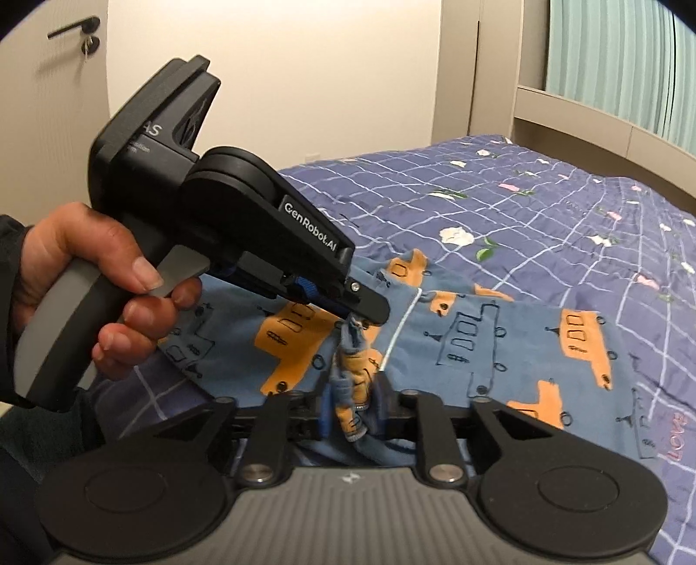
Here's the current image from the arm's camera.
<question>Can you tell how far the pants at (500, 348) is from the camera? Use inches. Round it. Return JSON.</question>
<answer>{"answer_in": 8}</answer>
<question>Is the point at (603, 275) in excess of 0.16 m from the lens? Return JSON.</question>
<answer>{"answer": true}</answer>
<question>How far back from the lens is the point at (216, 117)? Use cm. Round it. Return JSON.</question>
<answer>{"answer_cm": 104}</answer>
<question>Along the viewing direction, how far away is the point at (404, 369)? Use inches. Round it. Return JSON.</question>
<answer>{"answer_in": 8}</answer>
